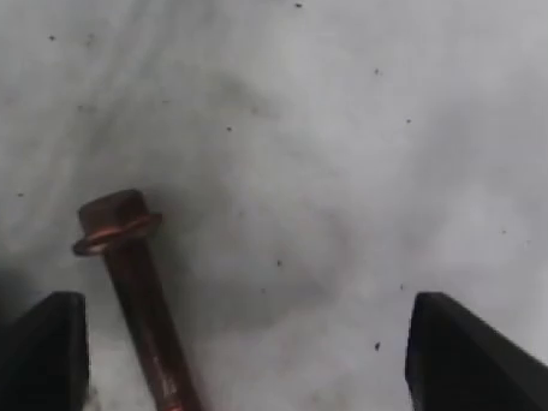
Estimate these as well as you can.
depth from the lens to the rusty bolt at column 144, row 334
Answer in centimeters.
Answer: Estimated at 13.3 cm.
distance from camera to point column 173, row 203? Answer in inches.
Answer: Approximately 5.6 in.
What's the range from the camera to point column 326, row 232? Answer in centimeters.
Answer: Around 14.8 cm.
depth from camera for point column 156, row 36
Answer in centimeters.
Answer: Somewhere near 13.8 cm.
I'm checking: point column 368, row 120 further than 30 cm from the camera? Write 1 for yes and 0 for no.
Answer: 0
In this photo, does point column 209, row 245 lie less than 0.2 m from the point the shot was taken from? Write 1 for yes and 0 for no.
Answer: 1
